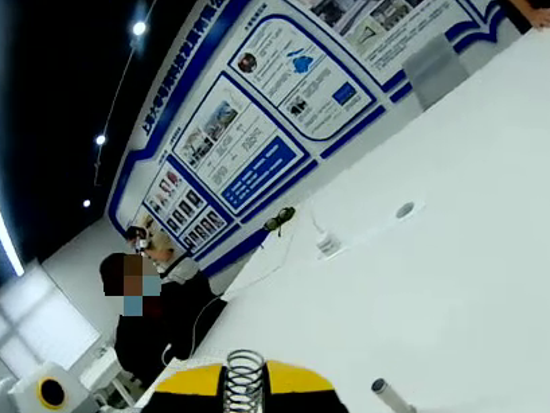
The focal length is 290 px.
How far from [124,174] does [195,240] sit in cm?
142.7

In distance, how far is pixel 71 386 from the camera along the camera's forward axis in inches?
5.87

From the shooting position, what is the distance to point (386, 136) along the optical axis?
6.774ft

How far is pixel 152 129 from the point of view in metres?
2.982

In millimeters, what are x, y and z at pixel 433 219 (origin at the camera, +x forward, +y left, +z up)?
(374, -237, -15)

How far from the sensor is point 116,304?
3.964 meters

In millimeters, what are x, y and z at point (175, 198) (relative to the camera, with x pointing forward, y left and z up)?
(3422, 1252, 114)

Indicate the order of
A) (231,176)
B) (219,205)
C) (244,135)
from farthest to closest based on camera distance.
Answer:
(219,205), (231,176), (244,135)

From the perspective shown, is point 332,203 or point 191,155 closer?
point 332,203

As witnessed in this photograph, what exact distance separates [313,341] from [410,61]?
170.1 centimetres

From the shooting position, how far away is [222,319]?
72.2cm

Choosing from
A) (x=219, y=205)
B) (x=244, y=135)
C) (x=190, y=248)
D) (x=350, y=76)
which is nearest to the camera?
(x=350, y=76)

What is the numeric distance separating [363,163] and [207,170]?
88.85 inches

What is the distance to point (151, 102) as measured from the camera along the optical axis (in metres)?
2.773

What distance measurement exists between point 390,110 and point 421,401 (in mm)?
2128

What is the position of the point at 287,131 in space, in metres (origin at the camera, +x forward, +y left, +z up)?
(2.387, -0.112, 0.651)

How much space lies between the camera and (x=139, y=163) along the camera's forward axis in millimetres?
3367

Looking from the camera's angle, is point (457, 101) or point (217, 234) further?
point (217, 234)

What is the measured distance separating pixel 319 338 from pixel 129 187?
4032 mm

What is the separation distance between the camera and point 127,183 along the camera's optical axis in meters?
3.702

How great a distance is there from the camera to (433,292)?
0.264 metres

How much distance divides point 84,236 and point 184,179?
2.665 m

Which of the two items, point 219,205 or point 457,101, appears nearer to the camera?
point 457,101
